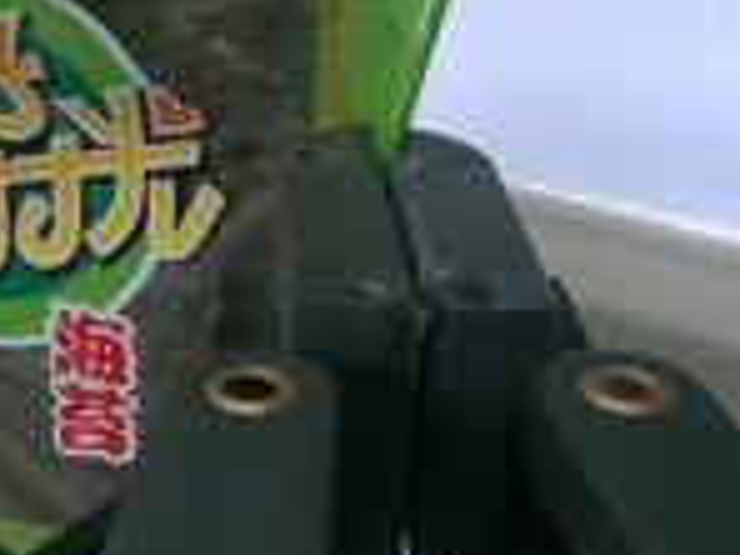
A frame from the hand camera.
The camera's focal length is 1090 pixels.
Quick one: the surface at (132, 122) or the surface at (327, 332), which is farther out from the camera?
surface at (132, 122)

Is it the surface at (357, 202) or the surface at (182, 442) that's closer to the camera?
surface at (182, 442)

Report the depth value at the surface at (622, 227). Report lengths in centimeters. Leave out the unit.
18.9

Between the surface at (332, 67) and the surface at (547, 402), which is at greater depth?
surface at (332, 67)

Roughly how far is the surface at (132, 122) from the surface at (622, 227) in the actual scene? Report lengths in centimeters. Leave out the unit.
10.4

